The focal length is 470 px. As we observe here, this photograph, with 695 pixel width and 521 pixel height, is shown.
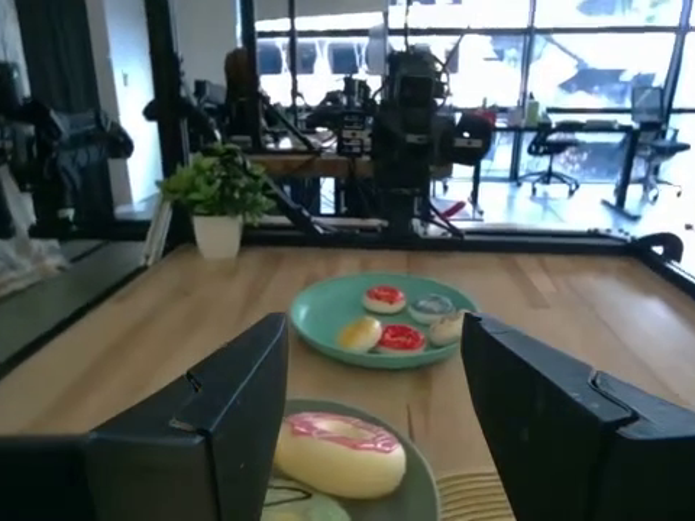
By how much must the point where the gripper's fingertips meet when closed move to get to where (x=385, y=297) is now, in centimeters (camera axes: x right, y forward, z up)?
(3.4, 42.7, -2.4)

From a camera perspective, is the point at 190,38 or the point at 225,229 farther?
the point at 190,38

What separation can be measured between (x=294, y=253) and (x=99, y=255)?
0.993 feet

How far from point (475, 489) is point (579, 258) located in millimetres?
525

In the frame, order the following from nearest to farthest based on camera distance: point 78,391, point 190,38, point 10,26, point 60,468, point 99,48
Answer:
point 60,468 → point 78,391 → point 10,26 → point 99,48 → point 190,38

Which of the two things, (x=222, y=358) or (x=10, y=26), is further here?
(x=10, y=26)

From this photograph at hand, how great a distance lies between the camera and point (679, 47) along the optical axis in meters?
3.961

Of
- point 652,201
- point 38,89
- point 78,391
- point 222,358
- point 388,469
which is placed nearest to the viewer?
point 222,358

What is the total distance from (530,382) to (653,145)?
16.322 feet

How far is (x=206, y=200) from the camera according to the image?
2.148ft

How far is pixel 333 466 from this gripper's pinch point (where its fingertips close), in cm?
17.3

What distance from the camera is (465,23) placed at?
4.353m

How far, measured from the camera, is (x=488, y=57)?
4.371 m

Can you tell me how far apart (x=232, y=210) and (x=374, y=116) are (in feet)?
0.820

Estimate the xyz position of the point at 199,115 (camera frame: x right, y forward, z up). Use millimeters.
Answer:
(-227, 717, 223)

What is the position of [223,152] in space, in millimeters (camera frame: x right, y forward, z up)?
(-185, 702, 162)

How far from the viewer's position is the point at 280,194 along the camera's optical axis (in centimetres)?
74.6

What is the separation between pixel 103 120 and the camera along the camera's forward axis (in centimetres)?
93.0

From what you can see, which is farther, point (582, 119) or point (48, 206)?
point (582, 119)

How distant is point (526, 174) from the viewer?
4577 mm

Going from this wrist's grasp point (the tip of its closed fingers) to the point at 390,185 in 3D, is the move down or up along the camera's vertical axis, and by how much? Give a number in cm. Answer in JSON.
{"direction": "up", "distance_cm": 13.1}

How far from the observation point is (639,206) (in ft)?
13.724

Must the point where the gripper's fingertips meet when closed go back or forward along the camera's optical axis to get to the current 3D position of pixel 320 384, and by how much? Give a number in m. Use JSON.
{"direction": "forward", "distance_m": 0.302}

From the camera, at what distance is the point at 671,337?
0.490 m

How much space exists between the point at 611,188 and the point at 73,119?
15.174ft

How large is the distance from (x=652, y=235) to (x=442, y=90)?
16.25 inches

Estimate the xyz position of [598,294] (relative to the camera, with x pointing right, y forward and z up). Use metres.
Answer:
(0.318, 0.599, -0.043)
